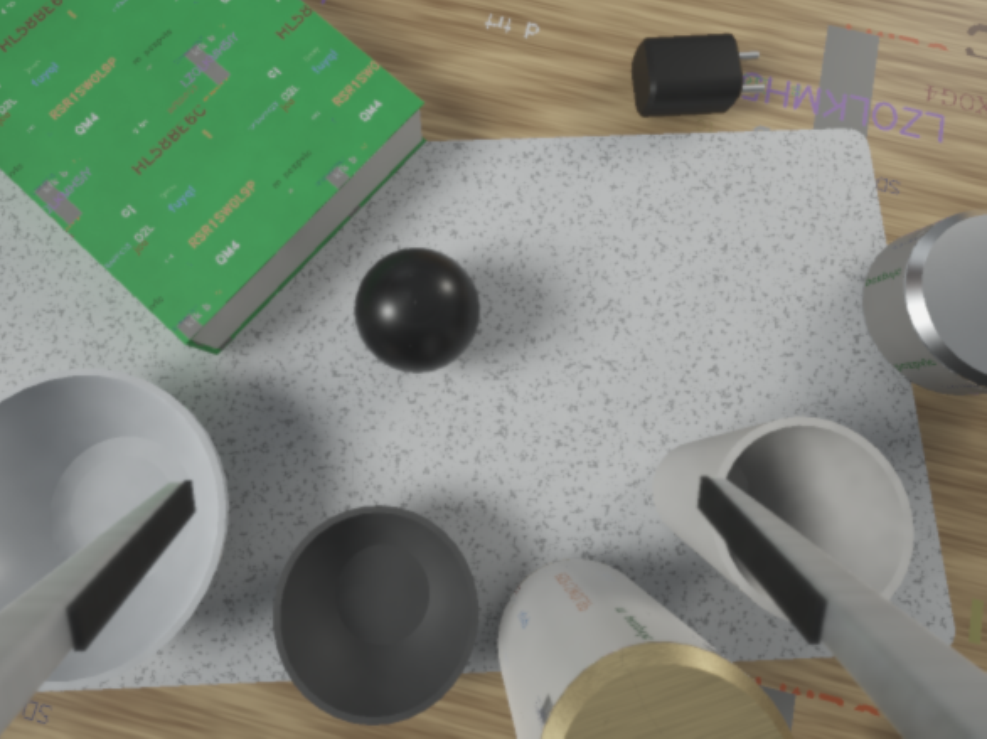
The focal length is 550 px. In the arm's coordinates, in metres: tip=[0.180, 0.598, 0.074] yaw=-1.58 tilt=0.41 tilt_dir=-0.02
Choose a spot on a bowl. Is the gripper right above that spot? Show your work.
Bowl: pixel (376, 615)
Spot straight below the gripper: (445, 454)
Gap right in the picture ≈ -0.032 m
Gap up in the picture ≈ -0.071 m
Picture right, in the arm's axes = (cos(yaw), sin(yaw)) = (cos(-1.58), sin(-1.58)) = (-0.009, -1.000)
Picture up, in the arm's axes = (-sin(yaw), cos(yaw)) = (1.000, -0.009)
Move = gap right · picture right + gap up · picture up = -0.032 · (-0.009, -1.000) + (-0.071) · (1.000, -0.009) = (-0.071, 0.033) m
New position = tip + move = (0.180, 0.598) + (-0.071, 0.033) = (0.109, 0.631) m
Length of the move = √((-0.071)² + 0.033²) = 0.078 m
Lined up (within 0.02 m)? 0.078 ≥ 0.02, so no
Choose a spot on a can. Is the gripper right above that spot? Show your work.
Can: pixel (618, 665)
Spot straight below the gripper: (445, 454)
Gap right in the picture ≈ 0.047 m
Gap up in the picture ≈ -0.053 m
Picture right, in the arm's axes = (cos(yaw), sin(yaw)) = (cos(-1.58), sin(-1.58)) = (-0.009, -1.000)
Picture up, in the arm's axes = (-sin(yaw), cos(yaw)) = (1.000, -0.009)
Move = gap right · picture right + gap up · picture up = 0.047 · (-0.009, -1.000) + (-0.053) · (1.000, -0.009) = (-0.053, -0.047) m
New position = tip + move = (0.180, 0.598) + (-0.053, -0.047) = (0.127, 0.551) m
Length of the move = √((-0.053)² + (-0.047)²) = 0.071 m
Lined up (within 0.02 m)? 0.071 ≥ 0.02, so no
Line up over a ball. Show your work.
Ball: pixel (416, 310)
Spot straight below the gripper: (445, 454)
Gap right in the picture ≈ -0.011 m
Gap up in the picture ≈ 0.059 m
Picture right, in the arm's axes = (cos(yaw), sin(yaw)) = (cos(-1.58), sin(-1.58)) = (-0.009, -1.000)
Picture up, in the arm's axes = (-sin(yaw), cos(yaw)) = (1.000, -0.009)
Move = gap right · picture right + gap up · picture up = -0.011 · (-0.009, -1.000) + 0.059 · (1.000, -0.009) = (0.059, 0.010) m
New position = tip + move = (0.180, 0.598) + (0.059, 0.010) = (0.239, 0.608) m
Length of the move = √(0.059² + 0.010²) = 0.060 m
Lined up before moving (within 0.02 m)? 0.060 ≥ 0.02, so no
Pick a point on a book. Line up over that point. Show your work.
Book: pixel (160, 108)
Spot straight below the gripper: (445, 454)
Gap right in the picture ≈ -0.131 m
Gap up in the picture ≈ 0.162 m
Picture right, in the arm's axes = (cos(yaw), sin(yaw)) = (cos(-1.58), sin(-1.58)) = (-0.009, -1.000)
Picture up, in the arm's axes = (-sin(yaw), cos(yaw)) = (1.000, -0.009)
Move = gap right · picture right + gap up · picture up = -0.131 · (-0.009, -1.000) + 0.162 · (1.000, -0.009) = (0.163, 0.130) m
New position = tip + move = (0.180, 0.598) + (0.163, 0.130) = (0.343, 0.728) m
Length of the move = √(0.163² + 0.130²) = 0.208 m
Lined up before moving (within 0.02 m)? 0.208 ≥ 0.02, so no
